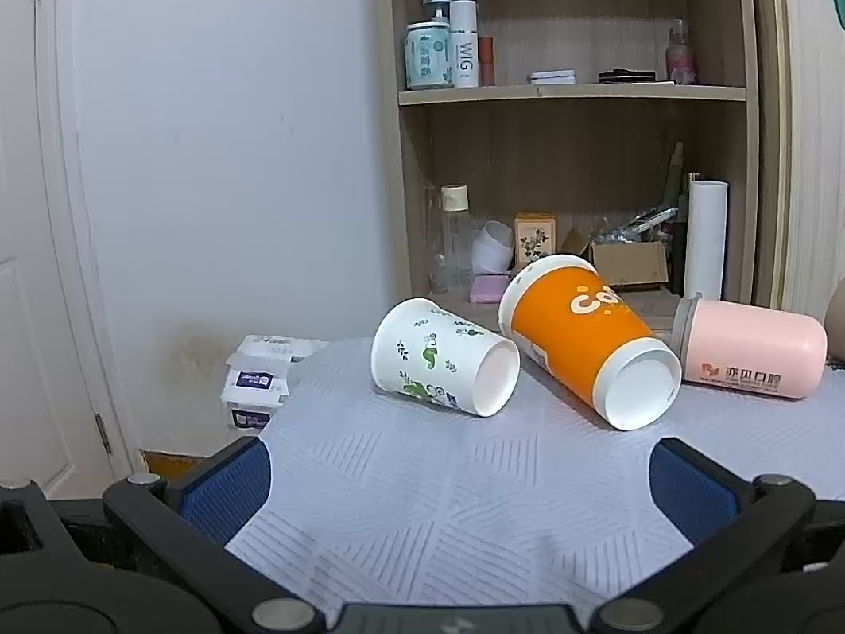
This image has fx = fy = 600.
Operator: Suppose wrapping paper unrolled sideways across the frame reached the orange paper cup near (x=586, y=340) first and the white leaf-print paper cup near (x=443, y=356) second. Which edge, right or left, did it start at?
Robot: right
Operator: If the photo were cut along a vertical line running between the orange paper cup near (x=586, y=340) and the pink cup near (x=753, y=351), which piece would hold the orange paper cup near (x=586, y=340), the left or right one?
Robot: left
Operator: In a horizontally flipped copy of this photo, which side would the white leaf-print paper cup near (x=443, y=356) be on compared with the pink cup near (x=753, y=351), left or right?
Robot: right
